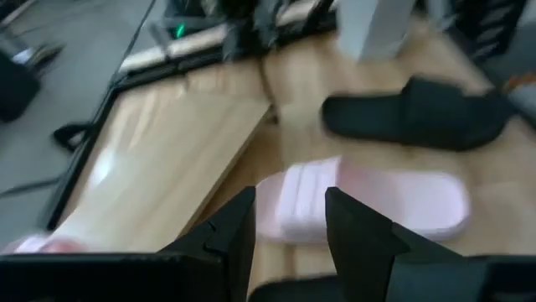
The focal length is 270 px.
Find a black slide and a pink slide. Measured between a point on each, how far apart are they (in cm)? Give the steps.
Black slide: at (430, 117), depth ≈ 34.1 cm
Pink slide: at (421, 198), depth ≈ 32.0 cm
Offset in the image plane ≈ 10.1 cm
Depth offset = 34.1 − 32.0 = 2.1 cm
Total distance = √(offset in the image plane² + depth offset²) = √(10.1² + 2.1²) = 10.3 cm
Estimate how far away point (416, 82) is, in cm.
36.4
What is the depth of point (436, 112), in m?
0.34
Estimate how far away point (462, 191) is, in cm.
29.9
